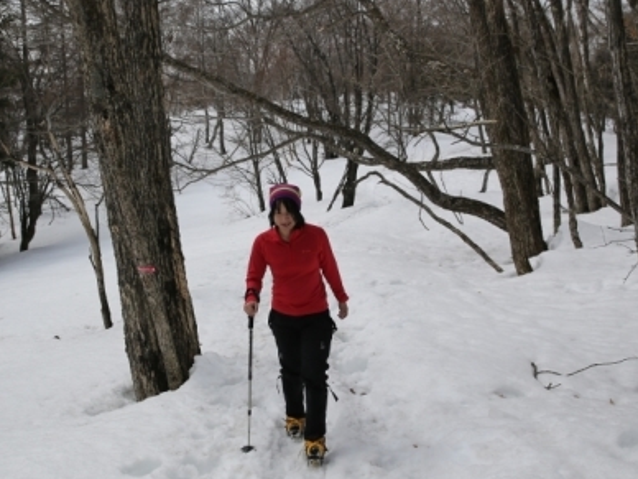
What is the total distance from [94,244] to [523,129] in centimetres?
685

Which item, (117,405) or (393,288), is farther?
(393,288)

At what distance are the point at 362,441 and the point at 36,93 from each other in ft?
72.4

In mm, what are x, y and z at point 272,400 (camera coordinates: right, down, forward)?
(-396, 1333, 4945)

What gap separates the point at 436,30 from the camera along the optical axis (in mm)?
19865

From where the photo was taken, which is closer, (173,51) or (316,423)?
(316,423)

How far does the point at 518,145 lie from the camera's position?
7915mm

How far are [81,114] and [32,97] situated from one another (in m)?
1.86

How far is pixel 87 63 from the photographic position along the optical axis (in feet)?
14.6

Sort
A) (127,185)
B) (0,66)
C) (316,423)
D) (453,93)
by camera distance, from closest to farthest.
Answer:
1. (316,423)
2. (127,185)
3. (453,93)
4. (0,66)

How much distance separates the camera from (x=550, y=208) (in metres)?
14.8

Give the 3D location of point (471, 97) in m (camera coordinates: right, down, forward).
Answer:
(3.94, -3.70, 15.70)

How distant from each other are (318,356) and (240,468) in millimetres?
869

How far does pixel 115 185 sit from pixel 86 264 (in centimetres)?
1548

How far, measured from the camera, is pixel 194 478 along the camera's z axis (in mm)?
3651

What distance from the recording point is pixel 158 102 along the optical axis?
4894mm

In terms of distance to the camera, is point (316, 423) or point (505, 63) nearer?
point (316, 423)

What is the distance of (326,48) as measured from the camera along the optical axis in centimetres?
2218

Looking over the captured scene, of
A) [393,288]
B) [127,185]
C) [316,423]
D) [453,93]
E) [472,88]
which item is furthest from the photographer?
[453,93]

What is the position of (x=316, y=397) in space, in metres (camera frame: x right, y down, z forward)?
(-0.02, 1.04, 3.96)

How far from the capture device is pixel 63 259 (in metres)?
21.1

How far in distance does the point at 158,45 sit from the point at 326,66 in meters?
16.0

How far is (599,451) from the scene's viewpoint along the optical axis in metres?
3.51
